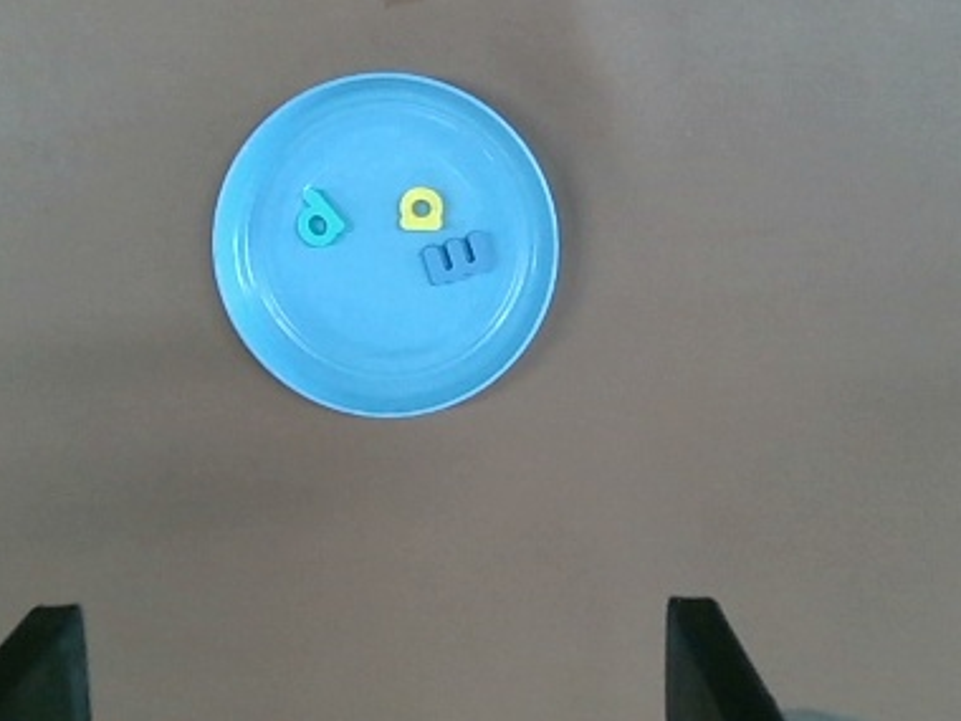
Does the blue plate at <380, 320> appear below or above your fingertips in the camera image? above
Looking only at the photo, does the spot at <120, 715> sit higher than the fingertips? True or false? false
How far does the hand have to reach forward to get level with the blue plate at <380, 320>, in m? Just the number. 0.420
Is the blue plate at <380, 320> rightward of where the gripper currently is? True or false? false
